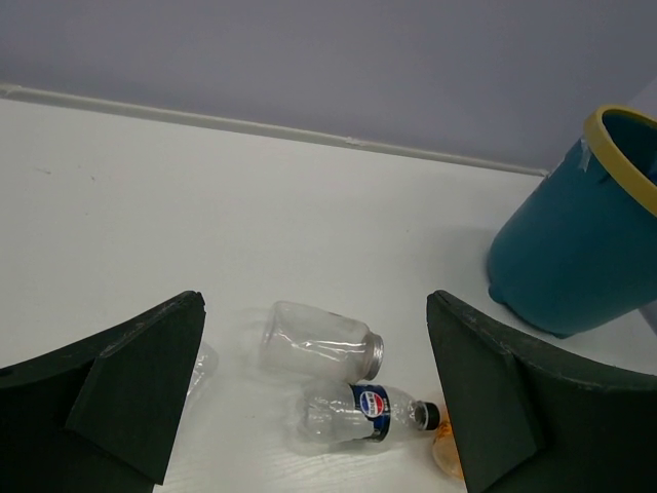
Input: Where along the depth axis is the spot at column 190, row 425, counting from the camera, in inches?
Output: 15.1 inches
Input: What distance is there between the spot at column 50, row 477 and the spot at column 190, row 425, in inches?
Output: 13.7 inches
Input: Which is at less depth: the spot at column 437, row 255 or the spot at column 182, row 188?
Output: the spot at column 182, row 188
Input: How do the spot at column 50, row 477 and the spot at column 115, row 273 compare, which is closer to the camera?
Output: the spot at column 50, row 477
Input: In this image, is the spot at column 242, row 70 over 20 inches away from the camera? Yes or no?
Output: yes
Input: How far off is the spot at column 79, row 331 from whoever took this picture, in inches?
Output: 15.8 inches
